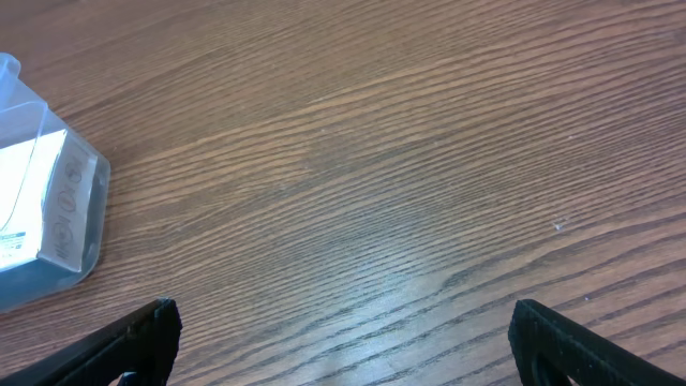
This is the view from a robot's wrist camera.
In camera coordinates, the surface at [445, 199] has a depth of 212 mm.
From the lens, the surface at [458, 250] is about 194 mm away.
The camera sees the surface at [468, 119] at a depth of 240 mm.
